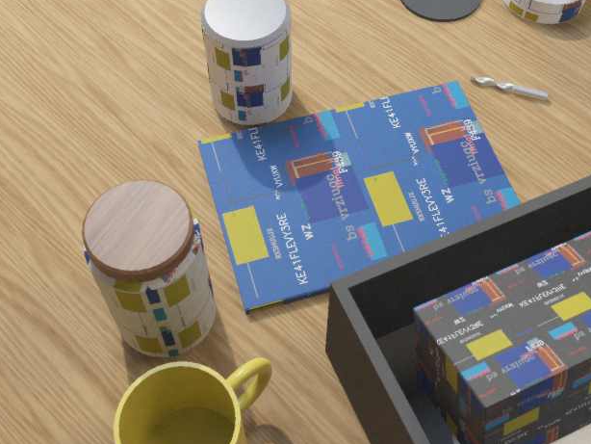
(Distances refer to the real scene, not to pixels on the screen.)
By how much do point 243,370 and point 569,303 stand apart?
0.210 metres

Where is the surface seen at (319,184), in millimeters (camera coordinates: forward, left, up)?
(684, -20, 32)

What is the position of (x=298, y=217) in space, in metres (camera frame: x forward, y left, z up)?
(0.668, -0.003, 0.004)

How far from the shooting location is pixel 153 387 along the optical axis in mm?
536

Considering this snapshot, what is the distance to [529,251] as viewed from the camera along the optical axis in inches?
23.91

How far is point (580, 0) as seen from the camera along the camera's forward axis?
2.526ft

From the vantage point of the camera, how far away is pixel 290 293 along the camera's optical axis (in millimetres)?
633

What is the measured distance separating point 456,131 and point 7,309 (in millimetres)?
406

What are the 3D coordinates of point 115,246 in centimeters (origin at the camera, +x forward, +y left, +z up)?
(50.6, 11.3, -1.5)

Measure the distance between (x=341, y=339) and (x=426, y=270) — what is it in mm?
75

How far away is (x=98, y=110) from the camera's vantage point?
0.737 m

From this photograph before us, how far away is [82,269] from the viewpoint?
655 mm

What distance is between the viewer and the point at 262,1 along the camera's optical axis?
655mm

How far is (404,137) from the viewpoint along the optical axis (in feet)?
2.327

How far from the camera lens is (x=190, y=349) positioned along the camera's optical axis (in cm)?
61.2
